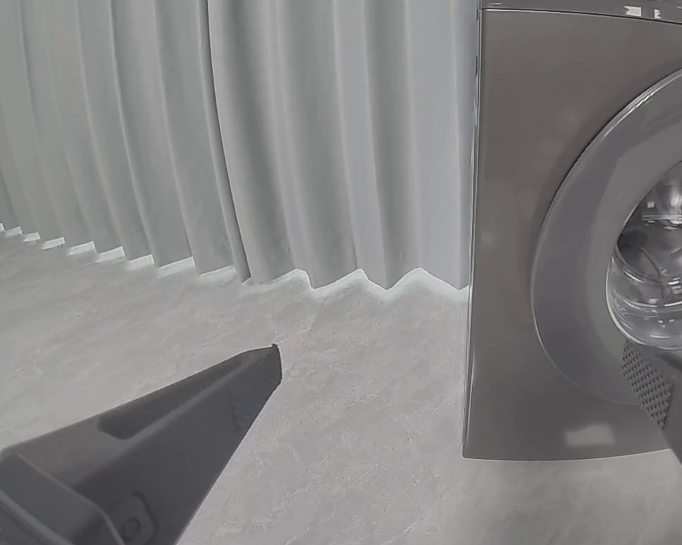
- How far is it from pixel (244,118) over to pixel (435,455)? Use centimeters. Digits only.
= 87.7
- Can you tell how far pixel (244,118) is from the camera? Use centimeters. Digits only.
= 90.0
- Does pixel (544,227) appear closer to the camera than pixel (435,455) in this picture? Write 1 for yes and 0 for no.
= 1
- Is pixel (511,189) further back in the scene than pixel (334,63)? Write 1 for yes and 0 for no.
= 0
- Does pixel (171,21) fall at a range of less than 200 cm from the camera? Write 1 for yes and 0 for no.
= 1
- does the camera sit more than 50 cm from pixel (201,342)
Write 1 for yes and 0 for no.
= 1
- Please compute the straight-line distance between pixel (544,227) and pixel (511,189). Use centimeters. Digits only.
= 5.0
